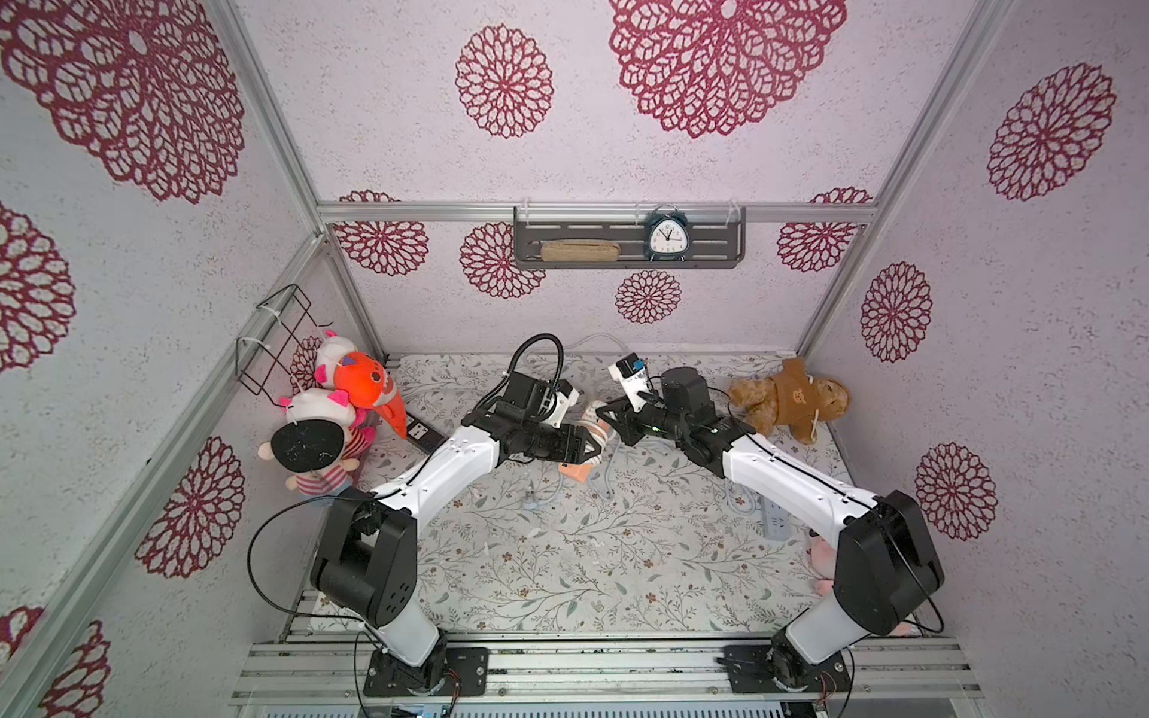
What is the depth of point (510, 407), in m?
0.694
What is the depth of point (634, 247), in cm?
94.1
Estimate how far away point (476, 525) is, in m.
0.932
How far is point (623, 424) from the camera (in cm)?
74.0
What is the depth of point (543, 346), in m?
1.265
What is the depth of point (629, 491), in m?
0.979
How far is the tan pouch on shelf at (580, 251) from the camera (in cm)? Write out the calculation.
Opposite edges: (540, 251), (619, 251)
Real span ≈ 16.1 cm
Span in the image = 619 − 540 = 79 px
Focal length ≈ 450 px
Depth = focal length × real span / span in the image = 450 × 16.1 / 79 = 91.7 cm
